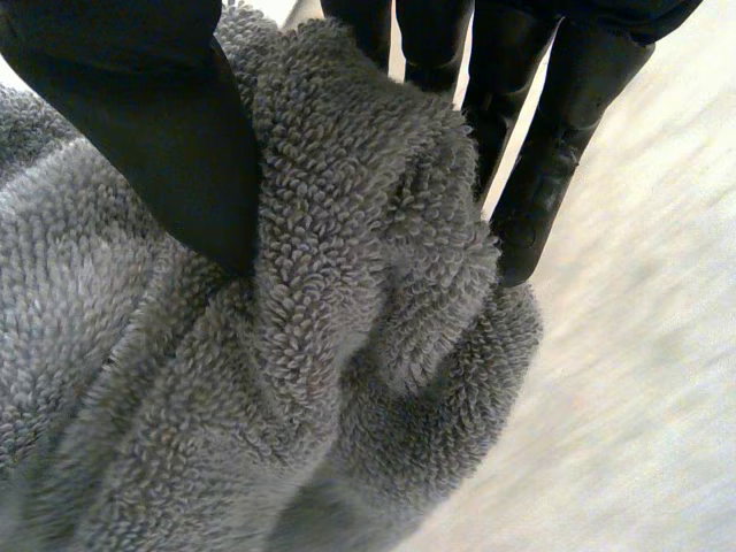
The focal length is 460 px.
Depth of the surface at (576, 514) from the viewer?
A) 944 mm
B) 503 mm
B)
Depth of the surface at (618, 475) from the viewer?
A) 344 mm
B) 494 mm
B)
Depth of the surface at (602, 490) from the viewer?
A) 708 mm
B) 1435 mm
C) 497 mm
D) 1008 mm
C)
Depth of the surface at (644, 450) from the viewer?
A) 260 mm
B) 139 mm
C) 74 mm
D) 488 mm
D)
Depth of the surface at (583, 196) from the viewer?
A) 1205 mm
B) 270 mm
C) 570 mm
C)
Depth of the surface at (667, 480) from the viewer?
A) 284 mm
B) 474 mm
B)
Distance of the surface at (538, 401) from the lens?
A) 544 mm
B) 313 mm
A)
